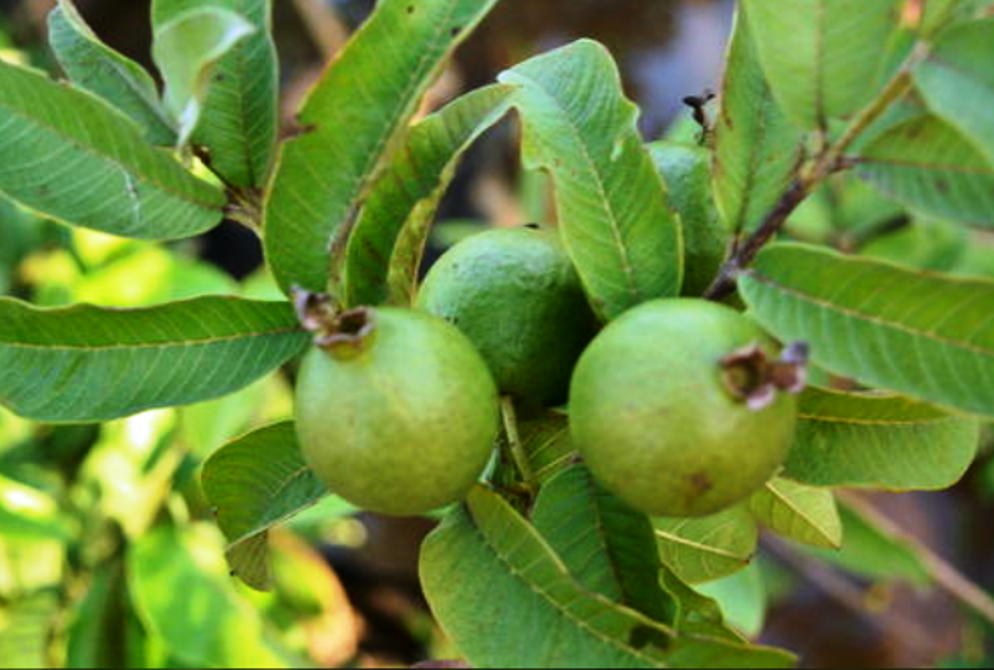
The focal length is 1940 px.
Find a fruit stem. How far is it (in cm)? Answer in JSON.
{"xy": [515, 444], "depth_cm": 50.5}
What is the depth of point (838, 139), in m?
0.47
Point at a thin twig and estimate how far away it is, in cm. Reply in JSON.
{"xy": [811, 181], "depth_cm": 47.8}
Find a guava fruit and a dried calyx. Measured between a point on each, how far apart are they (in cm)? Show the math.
Guava fruit: pixel (683, 407), depth ≈ 42.7 cm
Dried calyx: pixel (764, 374), depth ≈ 42.9 cm
Offset in the image plane ≈ 1.9 cm
Depth offset = 42.9 − 42.7 = 0.2 cm
Straight-line distance = √(offset in the image plane² + depth offset²) = √(1.9² + 0.2²) = 1.9 cm
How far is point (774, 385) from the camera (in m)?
0.43
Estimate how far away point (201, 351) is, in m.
0.48
